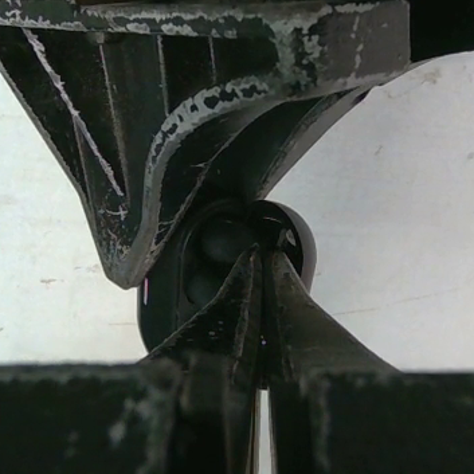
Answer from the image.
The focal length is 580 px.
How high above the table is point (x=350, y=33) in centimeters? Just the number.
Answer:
22.5
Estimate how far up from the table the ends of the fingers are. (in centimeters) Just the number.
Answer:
16.7
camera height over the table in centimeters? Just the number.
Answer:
28.6
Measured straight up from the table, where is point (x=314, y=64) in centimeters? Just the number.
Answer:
22.6
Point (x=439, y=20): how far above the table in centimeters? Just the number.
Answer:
20.2
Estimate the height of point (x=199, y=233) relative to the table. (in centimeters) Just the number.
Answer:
15.9
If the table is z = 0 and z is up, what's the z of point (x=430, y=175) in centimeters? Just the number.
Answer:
0.0
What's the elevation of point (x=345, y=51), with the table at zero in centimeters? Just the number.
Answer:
22.5
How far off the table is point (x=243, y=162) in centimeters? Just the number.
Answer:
15.7
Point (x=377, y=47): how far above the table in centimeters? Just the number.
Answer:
22.4
